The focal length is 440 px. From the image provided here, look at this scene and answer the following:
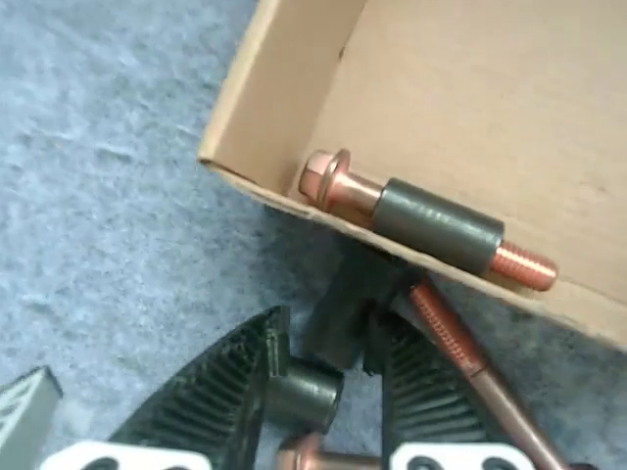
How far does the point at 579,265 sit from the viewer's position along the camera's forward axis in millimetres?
126

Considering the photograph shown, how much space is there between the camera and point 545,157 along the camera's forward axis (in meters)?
0.131

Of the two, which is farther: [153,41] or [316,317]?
[153,41]

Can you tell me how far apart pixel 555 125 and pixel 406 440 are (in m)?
0.102

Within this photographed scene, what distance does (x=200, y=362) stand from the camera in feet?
0.325

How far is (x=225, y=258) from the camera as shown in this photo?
15.0 centimetres

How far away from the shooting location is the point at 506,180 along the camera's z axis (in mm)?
132

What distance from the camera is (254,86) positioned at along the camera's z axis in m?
0.103

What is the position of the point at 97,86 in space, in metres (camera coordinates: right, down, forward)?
(-0.085, -0.056, 0.166)

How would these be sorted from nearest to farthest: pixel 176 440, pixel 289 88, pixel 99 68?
pixel 176 440
pixel 289 88
pixel 99 68

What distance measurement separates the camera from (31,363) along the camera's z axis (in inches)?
6.33

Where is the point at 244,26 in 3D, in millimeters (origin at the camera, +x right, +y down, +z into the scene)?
(-28, -74, 157)

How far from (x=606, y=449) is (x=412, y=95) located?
4.62 inches

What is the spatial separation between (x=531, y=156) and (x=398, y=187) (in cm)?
4.3

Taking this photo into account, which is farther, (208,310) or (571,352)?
(208,310)

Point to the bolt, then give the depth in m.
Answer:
(328,180), 0.125 m

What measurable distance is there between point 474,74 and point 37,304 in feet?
0.560

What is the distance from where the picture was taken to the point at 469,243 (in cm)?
11.6
